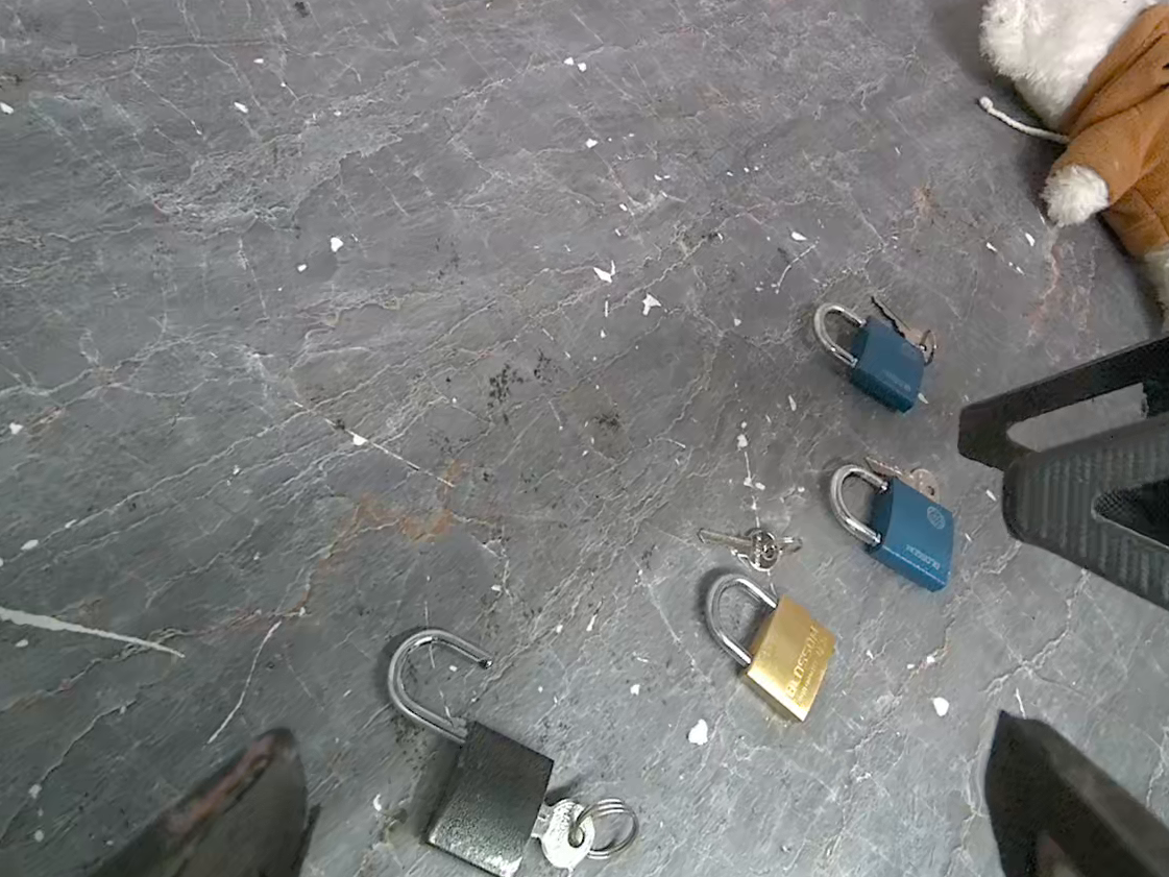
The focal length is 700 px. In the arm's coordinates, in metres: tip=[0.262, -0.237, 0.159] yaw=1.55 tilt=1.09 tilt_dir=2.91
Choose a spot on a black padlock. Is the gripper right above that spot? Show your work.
Black padlock: pixel (484, 798)
Spot straight below the gripper: (475, 830)
Gap right in the picture ≈ 0.002 m
Gap up in the picture ≈ 0.007 m
Picture right, in the arm's axes = (cos(yaw), sin(yaw)) = (cos(1.55), sin(1.55)) = (0.021, 1.000)
Picture up, in the arm's axes = (-sin(yaw), cos(yaw)) = (-1.000, 0.021)
Move = gap right × picture right + gap up × picture up = 0.002 × (0.021, 1.000) + 0.007 × (-1.000, 0.021) = (-0.007, 0.002) m
Goal = tip + move = (0.262, -0.237) + (-0.007, 0.002) = (0.255, -0.235) m
Distance to move = √((-0.007)² + 0.002²) = 0.007 m
Lined up (within 0.02 m)? 0.007 < 0.02, so yes
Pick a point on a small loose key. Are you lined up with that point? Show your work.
Small loose key: pixel (755, 544)
Spot straight below the gripper: (475, 830)
Gap right in the picture ≈ 0.104 m
Gap up in the picture ≈ 0.095 m
Picture right, in the arm's axes = (cos(yaw), sin(yaw)) = (cos(1.55), sin(1.55)) = (0.021, 1.000)
Picture up, in the arm's axes = (-sin(yaw), cos(yaw)) = (-1.000, 0.021)
Move = gap right × picture right + gap up × picture up = 0.104 × (0.021, 1.000) + 0.095 × (-1.000, 0.021) = (-0.093, 0.106) m
Goal = tip + move = (0.262, -0.237) + (-0.093, 0.106) = (0.169, -0.131) m
Distance to move = √((-0.093)² + 0.106²) = 0.141 m
Lined up (within 0.02 m)? 0.141 ≥ 0.02, so no
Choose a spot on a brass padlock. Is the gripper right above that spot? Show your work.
Brass padlock: pixel (783, 657)
Spot straight below the gripper: (475, 830)
Gap right in the picture ≈ 0.108 m
Gap up in the picture ≈ 0.051 m
Picture right, in the arm's axes = (cos(yaw), sin(yaw)) = (cos(1.55), sin(1.55)) = (0.021, 1.000)
Picture up, in the arm's axes = (-sin(yaw), cos(yaw)) = (-1.000, 0.021)
Move = gap right × picture right + gap up × picture up = 0.108 × (0.021, 1.000) + 0.051 × (-1.000, 0.021) = (-0.049, 0.109) m
Goal = tip + move = (0.262, -0.237) + (-0.049, 0.109) = (0.213, -0.128) m
Distance to move = √((-0.049)² + 0.109²) = 0.120 m
Lined up (within 0.02 m)? 0.120 ≥ 0.02, so no
